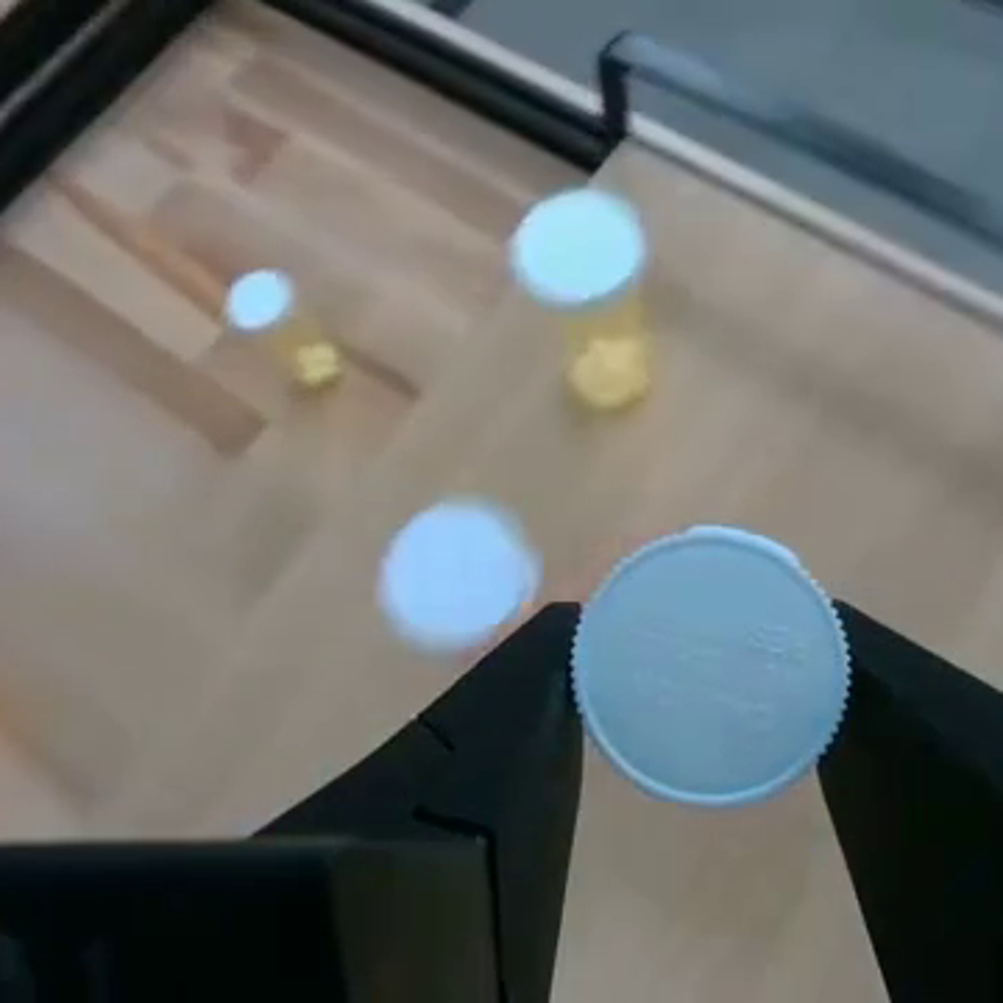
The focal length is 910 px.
Do you know how wide the white cap located at (709, 653) is (inches)? Number only.
1.1
How far is the white cap located at (709, 653) from where the picture was taken (inches)? Number only.
3.5
